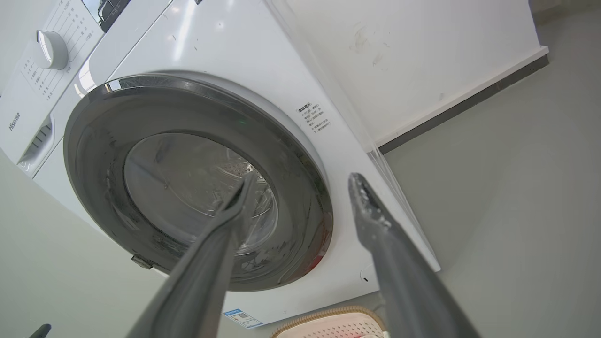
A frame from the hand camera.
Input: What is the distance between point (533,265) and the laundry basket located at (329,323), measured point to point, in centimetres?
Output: 43.3
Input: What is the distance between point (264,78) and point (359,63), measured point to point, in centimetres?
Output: 64.7
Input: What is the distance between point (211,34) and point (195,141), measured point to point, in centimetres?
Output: 19.9
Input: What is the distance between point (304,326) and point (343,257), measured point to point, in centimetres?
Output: 17.7
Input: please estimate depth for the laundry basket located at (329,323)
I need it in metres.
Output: 0.492
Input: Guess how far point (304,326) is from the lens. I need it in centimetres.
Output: 51.1
